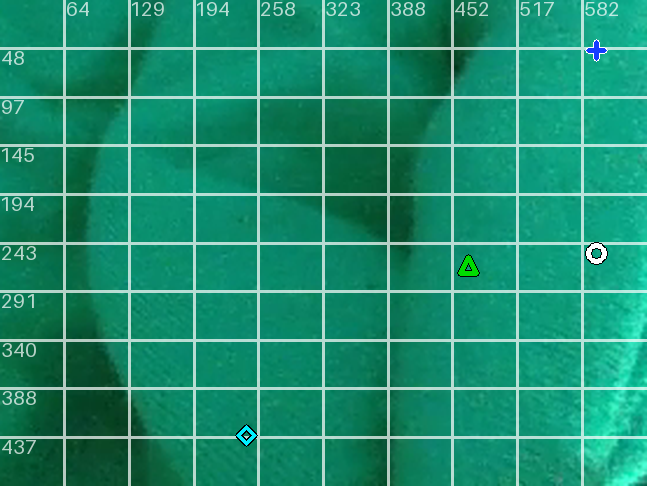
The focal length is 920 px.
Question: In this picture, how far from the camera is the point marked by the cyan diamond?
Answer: about 8.7 centimetres

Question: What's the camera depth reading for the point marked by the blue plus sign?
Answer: about 10.6 centimetres

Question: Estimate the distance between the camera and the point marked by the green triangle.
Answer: about 8.8 centimetres

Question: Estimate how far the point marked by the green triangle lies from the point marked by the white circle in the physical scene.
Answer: about 1.2 centimetres

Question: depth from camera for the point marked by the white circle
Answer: about 8.7 centimetres

